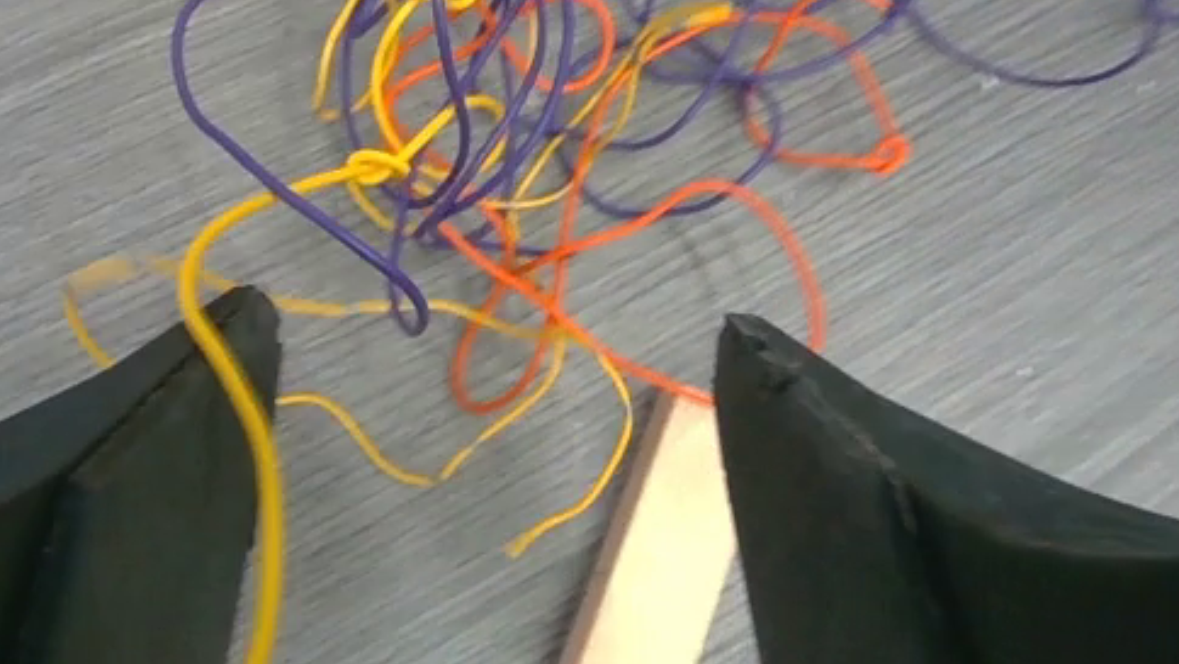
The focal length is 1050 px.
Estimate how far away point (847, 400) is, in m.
0.11
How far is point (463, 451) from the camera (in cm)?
23.7
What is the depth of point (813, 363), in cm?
11.9
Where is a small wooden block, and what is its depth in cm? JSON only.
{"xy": [669, 548], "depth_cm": 22.7}
